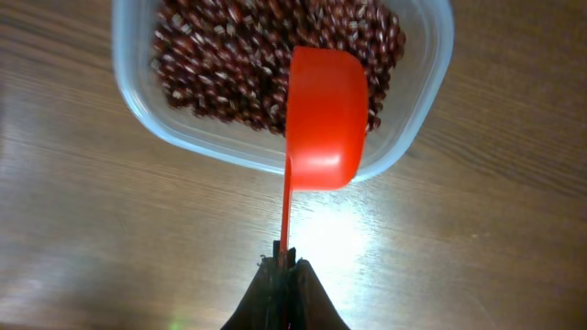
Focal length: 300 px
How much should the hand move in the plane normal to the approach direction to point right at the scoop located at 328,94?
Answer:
1.1 centimetres right and 5.4 centimetres up
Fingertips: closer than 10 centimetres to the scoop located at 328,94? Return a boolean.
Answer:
true
